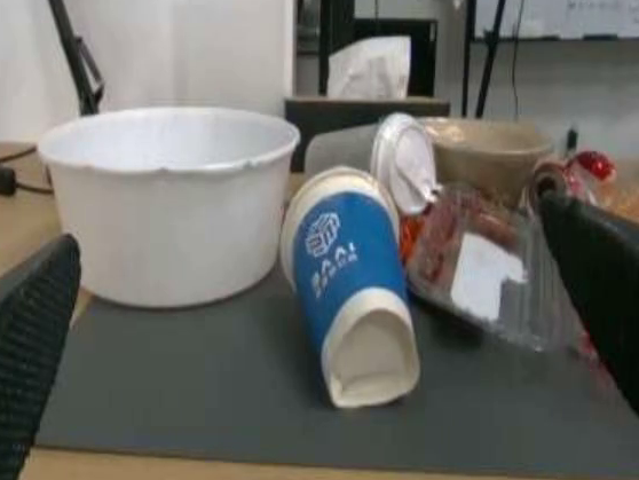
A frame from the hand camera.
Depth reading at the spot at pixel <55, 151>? 45.2 centimeters
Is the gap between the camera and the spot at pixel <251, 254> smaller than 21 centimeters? no
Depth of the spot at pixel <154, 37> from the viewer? 81.9 centimeters
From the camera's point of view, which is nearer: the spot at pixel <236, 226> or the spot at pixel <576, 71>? the spot at pixel <236, 226>
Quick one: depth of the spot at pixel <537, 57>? 288.3 centimeters
